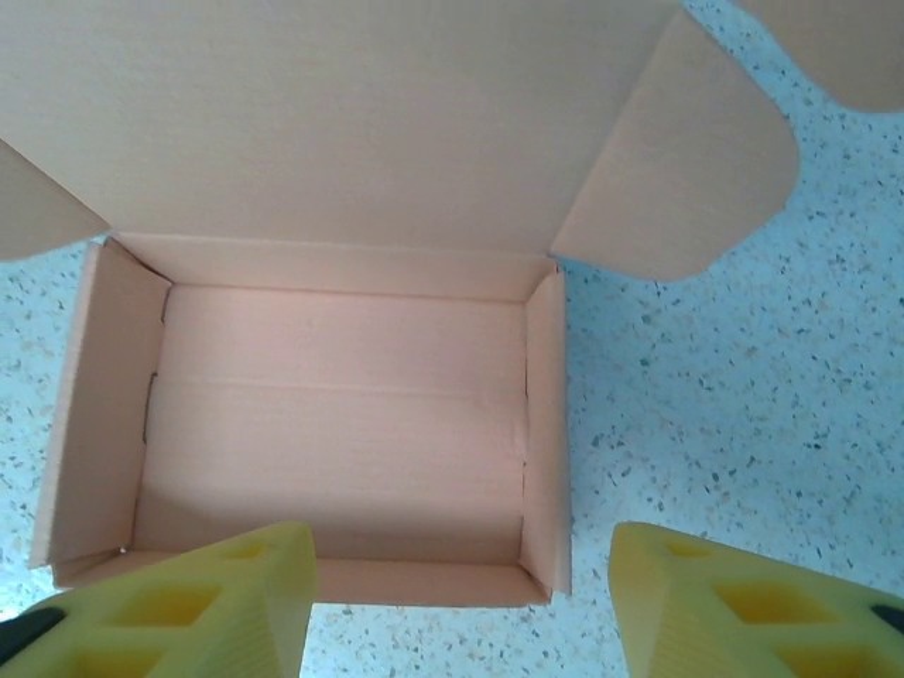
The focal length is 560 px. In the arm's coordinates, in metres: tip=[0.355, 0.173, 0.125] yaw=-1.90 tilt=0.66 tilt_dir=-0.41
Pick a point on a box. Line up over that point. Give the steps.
Box: pixel (341, 189)
Going straight down, the gripper lands at: (442, 499)
Error right in the picture ≈ -0.027 m
Error up in the picture ≈ 0.082 m
Picture right, in the arm's axes = (cos(yaw), sin(yaw)) = (cos(-1.90), sin(-1.90)) = (-0.323, -0.946)
Picture up, in the arm's axes = (-sin(yaw), cos(yaw)) = (0.946, -0.323)
Move = error right · picture right + error up · picture up = -0.027 · (-0.323, -0.946) + 0.082 · (0.946, -0.323) = (0.086, -0.001) m
Goal = tip + move = (0.355, 0.173) + (0.086, -0.001) = (0.441, 0.172) m
Distance to move = √(0.086² + (-0.001)²) = 0.086 m
Lined up before moving (within 0.02 m)? 0.086 ≥ 0.02, so no
